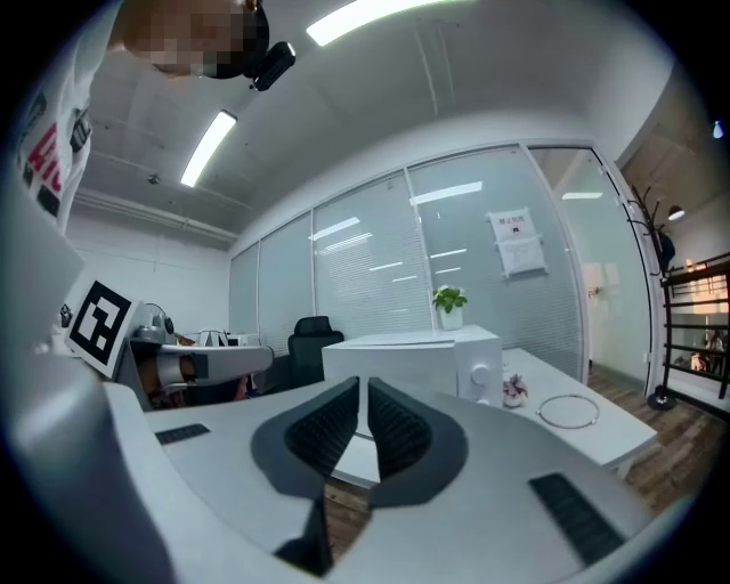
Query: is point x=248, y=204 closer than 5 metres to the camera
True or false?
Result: true
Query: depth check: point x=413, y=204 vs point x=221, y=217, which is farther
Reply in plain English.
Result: Checking point x=413, y=204 against point x=221, y=217, the farther from the camera turns out to be point x=221, y=217.
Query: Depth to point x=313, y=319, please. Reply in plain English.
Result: The depth at point x=313, y=319 is 1.46 metres.
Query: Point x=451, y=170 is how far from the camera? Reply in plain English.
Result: The range from the camera to point x=451, y=170 is 1.19 metres.
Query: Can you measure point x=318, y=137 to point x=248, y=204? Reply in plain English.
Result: The real-world distance between point x=318, y=137 and point x=248, y=204 is approximately 1.77 metres.
